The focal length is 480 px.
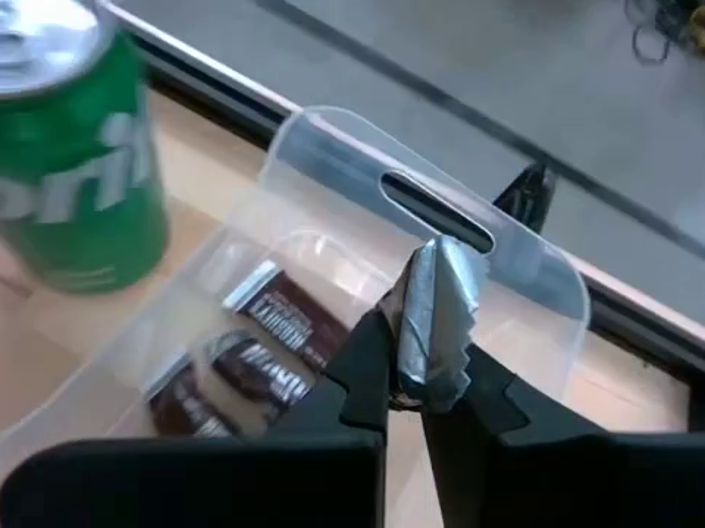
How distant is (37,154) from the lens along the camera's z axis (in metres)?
0.131

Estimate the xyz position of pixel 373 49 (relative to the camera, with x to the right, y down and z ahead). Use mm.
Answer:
(71, -705, 1564)

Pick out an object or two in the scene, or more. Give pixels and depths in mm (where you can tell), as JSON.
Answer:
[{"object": "dark mini bars", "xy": [248, 360], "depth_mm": 201}, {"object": "clear basket", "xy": [497, 263]}, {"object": "green soda can", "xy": [58, 163], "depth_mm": 136}, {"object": "silver-wrapped candy", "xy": [428, 326], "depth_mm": 80}]

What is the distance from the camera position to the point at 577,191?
4.894 feet

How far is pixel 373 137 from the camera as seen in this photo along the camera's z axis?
0.195m

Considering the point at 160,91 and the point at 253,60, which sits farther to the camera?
the point at 253,60

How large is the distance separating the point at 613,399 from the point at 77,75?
0.911 ft

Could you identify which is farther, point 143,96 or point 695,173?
point 695,173

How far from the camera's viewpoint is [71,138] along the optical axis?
132 mm

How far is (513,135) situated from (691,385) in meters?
1.398

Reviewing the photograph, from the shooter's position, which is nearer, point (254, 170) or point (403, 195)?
point (403, 195)

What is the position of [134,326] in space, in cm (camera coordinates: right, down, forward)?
(-9.8, 2.8, 21.9)

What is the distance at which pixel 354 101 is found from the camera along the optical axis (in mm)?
1447

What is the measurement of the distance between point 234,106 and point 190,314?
0.379 feet

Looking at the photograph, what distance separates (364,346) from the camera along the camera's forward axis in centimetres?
8.8

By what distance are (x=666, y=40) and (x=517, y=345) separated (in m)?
2.344

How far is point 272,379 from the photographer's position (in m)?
0.199

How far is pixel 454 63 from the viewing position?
161.7 centimetres
